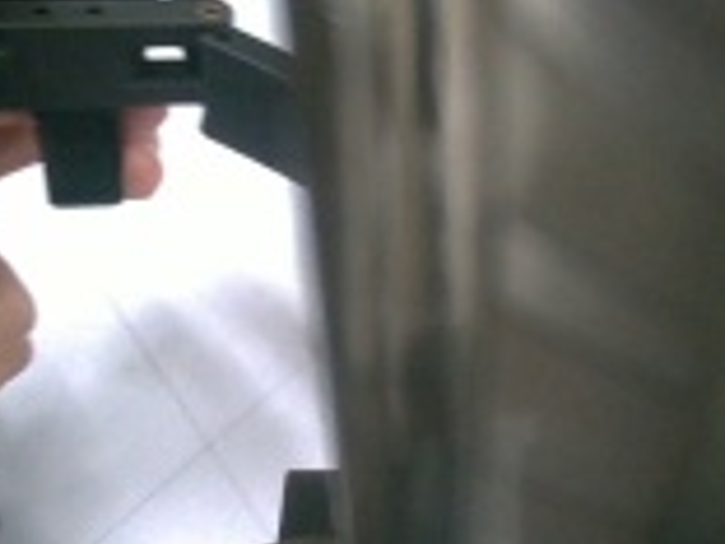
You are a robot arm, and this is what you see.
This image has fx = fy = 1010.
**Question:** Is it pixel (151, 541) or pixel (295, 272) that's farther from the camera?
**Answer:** pixel (295, 272)

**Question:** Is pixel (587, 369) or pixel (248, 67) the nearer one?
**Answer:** pixel (587, 369)

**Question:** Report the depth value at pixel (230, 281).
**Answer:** approximately 33.3 centimetres

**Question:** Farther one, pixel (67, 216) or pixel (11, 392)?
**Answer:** pixel (67, 216)

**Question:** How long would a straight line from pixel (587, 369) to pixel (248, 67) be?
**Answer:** approximately 16.6 centimetres

